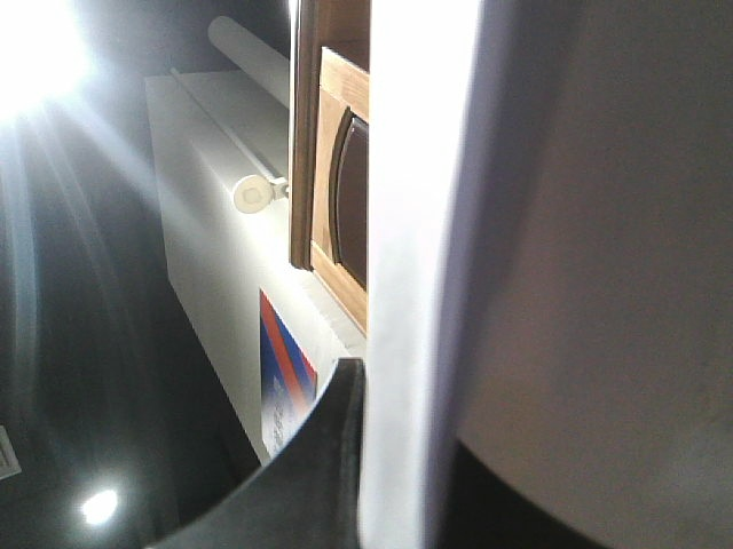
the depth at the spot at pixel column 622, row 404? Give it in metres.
It's about 0.307 metres away.
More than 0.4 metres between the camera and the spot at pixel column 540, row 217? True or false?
false
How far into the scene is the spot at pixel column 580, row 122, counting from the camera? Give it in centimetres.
Depth: 22.8 centimetres.
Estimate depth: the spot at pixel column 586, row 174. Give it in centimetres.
It's roughly 20.2 centimetres from the lens.
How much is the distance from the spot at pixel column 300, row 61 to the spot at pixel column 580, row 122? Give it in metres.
Roughly 0.725 metres.
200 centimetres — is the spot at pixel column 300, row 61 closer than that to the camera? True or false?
true
